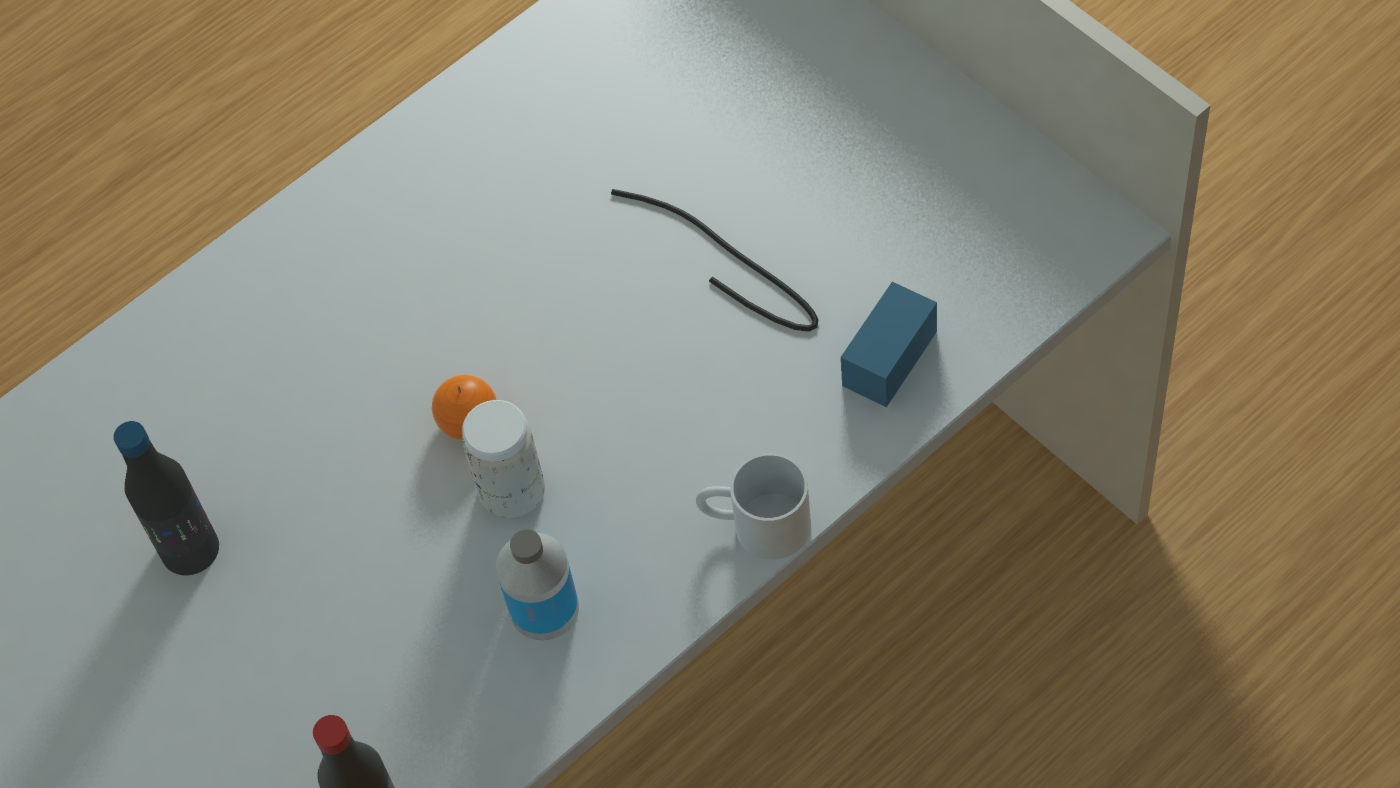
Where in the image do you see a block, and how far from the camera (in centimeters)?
(889, 344), 259.2 centimeters

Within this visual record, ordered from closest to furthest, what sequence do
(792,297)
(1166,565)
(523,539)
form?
(523,539), (792,297), (1166,565)

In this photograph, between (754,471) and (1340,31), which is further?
(1340,31)

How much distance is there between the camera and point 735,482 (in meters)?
2.50

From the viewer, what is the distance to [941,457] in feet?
10.86

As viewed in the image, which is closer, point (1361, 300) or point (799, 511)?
point (799, 511)

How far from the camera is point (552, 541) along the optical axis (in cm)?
245.1

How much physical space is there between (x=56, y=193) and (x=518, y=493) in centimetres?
137.7

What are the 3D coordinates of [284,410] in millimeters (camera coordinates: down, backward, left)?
(17, -2673, 433)

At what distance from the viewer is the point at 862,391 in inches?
103.18

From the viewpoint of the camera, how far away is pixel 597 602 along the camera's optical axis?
2.53 meters

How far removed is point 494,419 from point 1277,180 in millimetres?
1438

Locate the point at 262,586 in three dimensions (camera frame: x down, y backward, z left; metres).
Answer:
(0.193, -2.568, 0.438)

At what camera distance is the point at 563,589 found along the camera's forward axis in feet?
8.05

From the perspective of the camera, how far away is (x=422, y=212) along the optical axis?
279.1cm

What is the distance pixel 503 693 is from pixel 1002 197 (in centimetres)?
76.2

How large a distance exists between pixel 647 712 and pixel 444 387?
70.9cm

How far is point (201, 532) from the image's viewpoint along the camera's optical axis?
253.9cm
